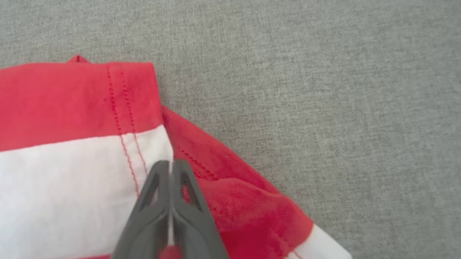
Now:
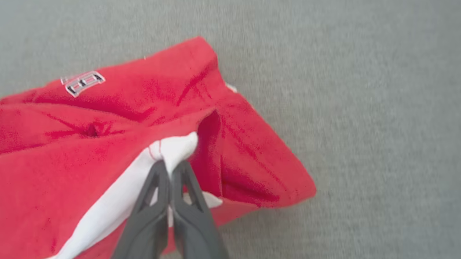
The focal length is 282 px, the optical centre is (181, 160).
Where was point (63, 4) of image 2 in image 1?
out of view
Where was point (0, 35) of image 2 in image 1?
out of view
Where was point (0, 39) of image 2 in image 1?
out of view
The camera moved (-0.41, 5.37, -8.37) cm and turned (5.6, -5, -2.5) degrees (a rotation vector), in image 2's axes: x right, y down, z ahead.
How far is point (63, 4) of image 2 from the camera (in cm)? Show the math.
Same point in image 1: out of view, so can't triangulate
Depth by eye: about 29.5 cm
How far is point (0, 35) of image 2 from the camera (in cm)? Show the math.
Same point in image 1: out of view, so can't triangulate
Depth by eye: about 30.0 cm
